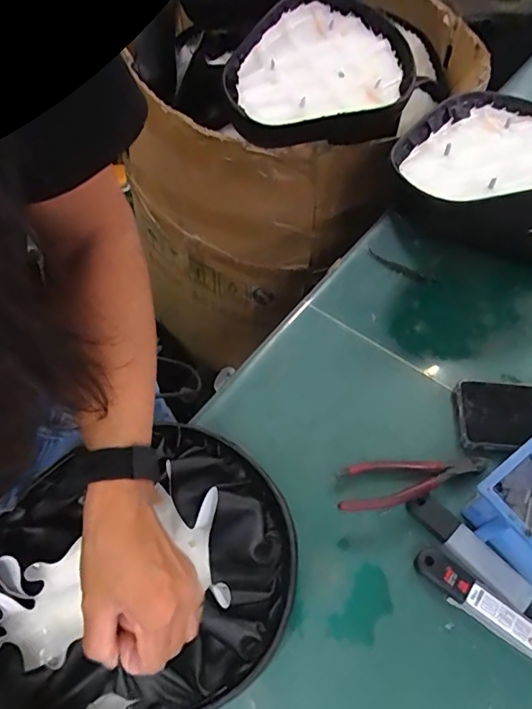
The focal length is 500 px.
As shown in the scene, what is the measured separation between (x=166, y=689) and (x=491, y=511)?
29.3 centimetres

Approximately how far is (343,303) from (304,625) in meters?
0.360

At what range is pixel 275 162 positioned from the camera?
71.0cm

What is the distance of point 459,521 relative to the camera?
472 mm

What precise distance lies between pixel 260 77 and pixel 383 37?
0.205 m

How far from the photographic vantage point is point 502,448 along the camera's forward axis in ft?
1.698

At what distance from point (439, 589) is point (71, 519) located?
327 mm

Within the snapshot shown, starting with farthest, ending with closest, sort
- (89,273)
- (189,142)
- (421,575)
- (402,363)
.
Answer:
(189,142) > (402,363) > (421,575) > (89,273)

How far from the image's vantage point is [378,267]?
0.659 metres

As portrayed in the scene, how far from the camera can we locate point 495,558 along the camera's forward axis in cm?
45.7

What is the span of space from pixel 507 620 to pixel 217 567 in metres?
0.251

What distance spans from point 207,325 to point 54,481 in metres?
0.677

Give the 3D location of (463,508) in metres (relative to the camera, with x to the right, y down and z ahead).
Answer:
(0.188, 0.146, 0.474)

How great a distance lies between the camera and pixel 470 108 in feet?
2.096

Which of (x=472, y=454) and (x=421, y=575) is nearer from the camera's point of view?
(x=421, y=575)

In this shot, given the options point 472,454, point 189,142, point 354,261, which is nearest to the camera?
point 472,454

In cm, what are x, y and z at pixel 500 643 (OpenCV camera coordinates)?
(19.8, 24.5, 42.3)

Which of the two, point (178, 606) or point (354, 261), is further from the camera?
point (354, 261)

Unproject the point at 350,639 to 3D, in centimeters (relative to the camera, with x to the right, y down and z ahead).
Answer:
(7.2, 24.3, 42.6)

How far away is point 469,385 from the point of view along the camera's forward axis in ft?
1.801

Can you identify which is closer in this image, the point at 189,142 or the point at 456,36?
the point at 189,142

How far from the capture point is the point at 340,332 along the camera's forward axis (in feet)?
1.958

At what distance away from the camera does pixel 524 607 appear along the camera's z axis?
433 mm
